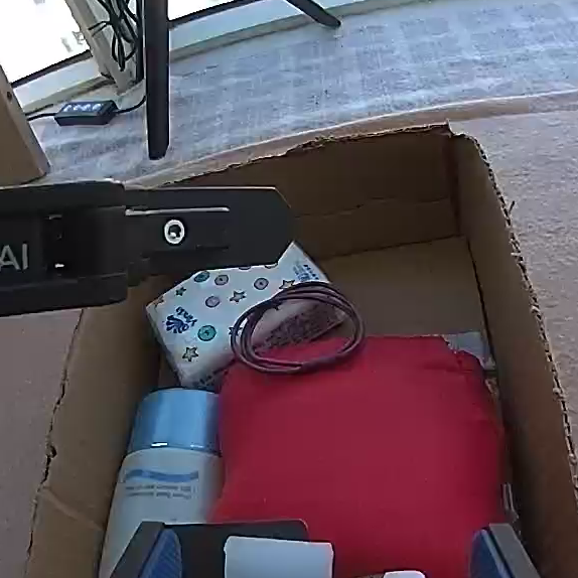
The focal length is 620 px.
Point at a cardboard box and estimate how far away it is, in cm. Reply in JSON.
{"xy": [400, 214], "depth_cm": 28.8}
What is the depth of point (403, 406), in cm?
20.9
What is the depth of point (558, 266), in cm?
27.7
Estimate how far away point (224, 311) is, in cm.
26.1
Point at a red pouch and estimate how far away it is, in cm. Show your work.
Location: (383, 447)
Edge pixels: (224, 475), (500, 492)
Apparent size = √((500 − 224)² + (492 − 475)²) = 277 px
Real size ≈ 8.9 cm
Depth = focal length × real size / apparent size = 620 × 8.9 / 277 = 19.9 cm
